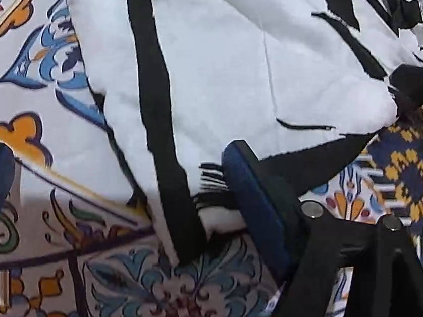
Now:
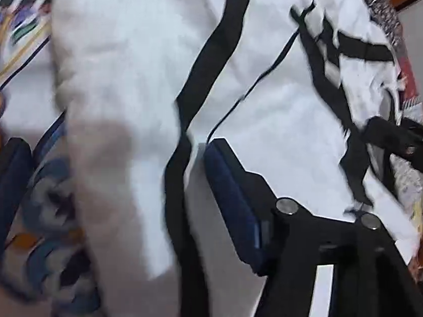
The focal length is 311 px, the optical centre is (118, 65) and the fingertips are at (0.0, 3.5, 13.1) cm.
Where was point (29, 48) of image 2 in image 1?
out of view
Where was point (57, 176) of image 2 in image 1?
[63, 15]
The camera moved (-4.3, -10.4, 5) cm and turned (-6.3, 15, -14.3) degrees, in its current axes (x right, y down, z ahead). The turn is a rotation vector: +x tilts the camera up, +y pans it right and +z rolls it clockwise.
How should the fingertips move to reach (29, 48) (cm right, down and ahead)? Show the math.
Same point in image 1: out of view, so can't triangulate
Depth by eye ≈ 12.4 cm
Right of the camera ≈ -3.7 cm
Down from the camera ≈ -0.7 cm
Offset = (right, down, depth) − fingertips = (-3.7, -0.7, 12.4) − (0.0, 3.5, 13.1) = (-3.7, -4.2, -0.7) cm
Is that point where the fingertips would close? no
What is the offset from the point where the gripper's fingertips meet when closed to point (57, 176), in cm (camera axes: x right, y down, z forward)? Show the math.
Same point in image 1: (63, 15)
Lens distortion: small
Without the rotation = (63, 15) rotated by (6.3, -15, 14.3) degrees = (-8, -51)
Parallax in y = -51 − 176 = -227 px
Pixels from centre = -51 − 65 = -116 px
Depth = (focal length × move down − pixels from centre × move ahead) ÷ parallax = (311 × (-10.4) − (-116) × 5) ÷ (-227) = (-3234.4 − (-580)) ÷ (-227) = -2654.4 ÷ (-227) = 11.7 cm
Right of the camera ≈ -2.5 cm
Down from the camera ≈ 4.5 cm
Offset = (right, down, depth) − fingertips = (-2.5, 4.5, 11.7) − (0.0, 3.5, 13.1) = (-2.5, 1.0, -1.4) cm
Is that point where the fingertips would close? maybe
